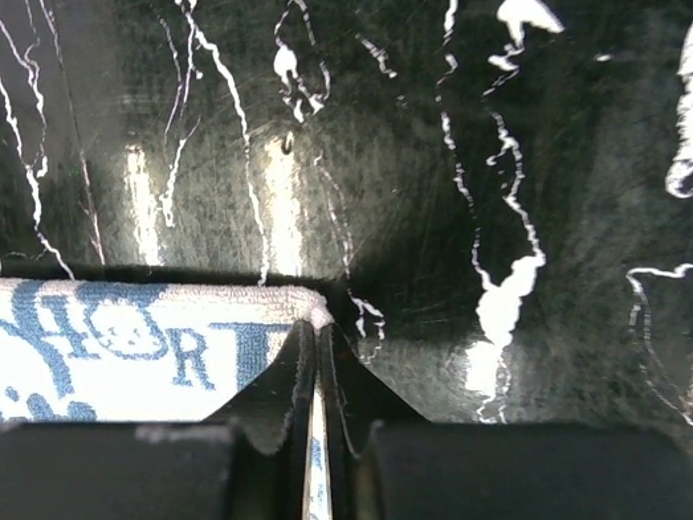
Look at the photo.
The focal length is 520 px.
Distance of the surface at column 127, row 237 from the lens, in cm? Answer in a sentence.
The distance from the camera to the surface at column 127, row 237 is 16.1 cm.
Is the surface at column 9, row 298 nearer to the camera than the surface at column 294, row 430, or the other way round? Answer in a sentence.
For the surface at column 294, row 430 versus the surface at column 9, row 298, closer to the camera is the surface at column 294, row 430.
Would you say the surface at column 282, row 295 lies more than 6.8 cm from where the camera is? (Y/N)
Y.
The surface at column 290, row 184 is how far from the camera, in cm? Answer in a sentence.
The estimated depth of the surface at column 290, row 184 from the camera is 14.2 cm.
